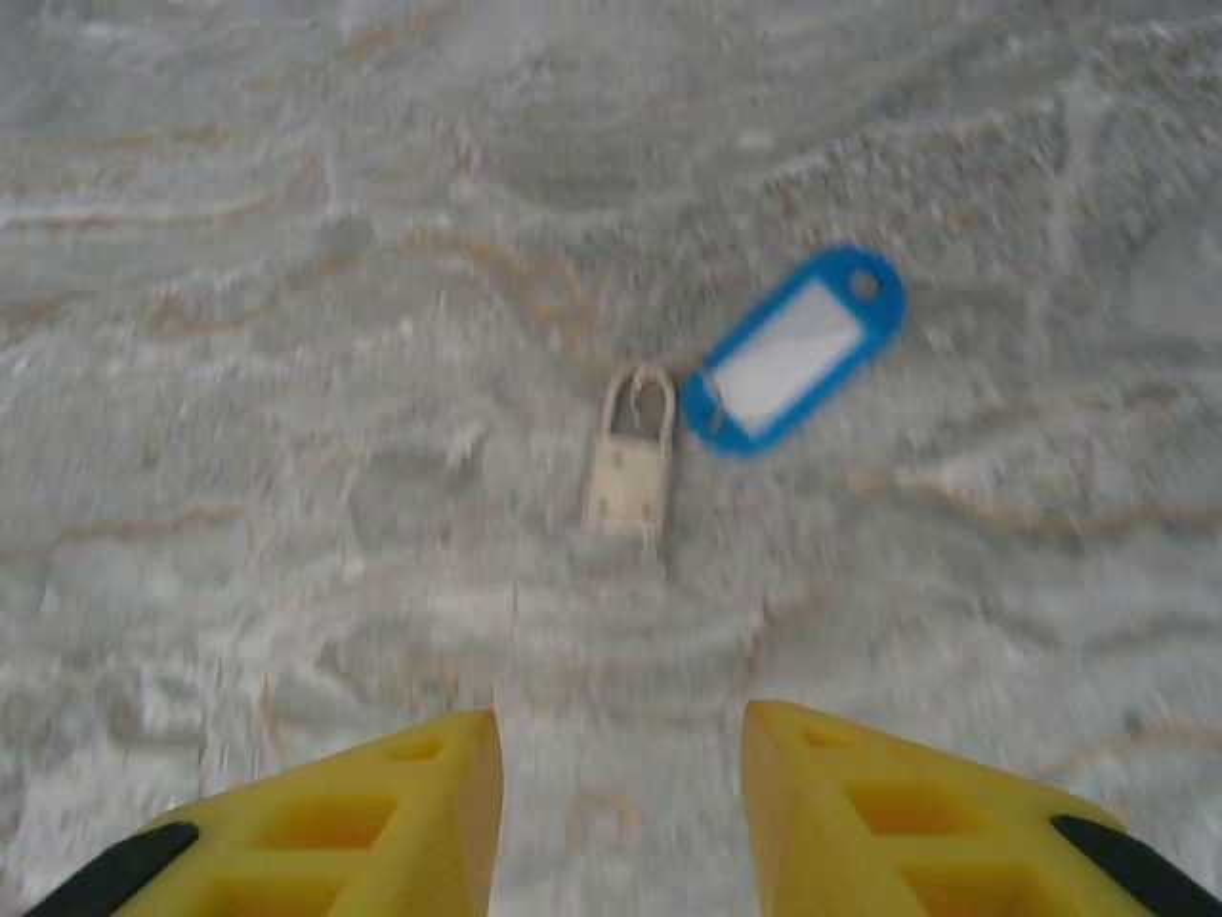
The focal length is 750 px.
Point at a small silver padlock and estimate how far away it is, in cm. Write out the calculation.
Position in the image: (631, 469)
Opposite edges: (621, 534), (645, 366)
Size in the image = √((645 − 621)² + (534 − 366)²) = 170 px
True size ≈ 3.4 cm
Depth = focal length × true size / size in the image = 750 × 3.4 / 170 = 15.0 cm
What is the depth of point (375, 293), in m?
0.16
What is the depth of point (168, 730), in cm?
16.8
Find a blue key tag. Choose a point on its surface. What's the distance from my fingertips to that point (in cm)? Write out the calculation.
Where the fingertips would meet: pixel (621, 741), depth ≈ 9.3 cm
Blue key tag: pixel (799, 344), depth ≈ 14.4 cm
Forward = object depth − fingertip depth = 14.4 − 9.3 = 5.1 cm
Right of the fingertips ≈ 3.5 cm
Down from the fingertips ≈ -5.7 cm
Distance = √(forward² + right² + down²) = √(5.1² + 3.5² + (-5.7)²) = 8.4 cm
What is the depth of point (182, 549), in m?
0.17
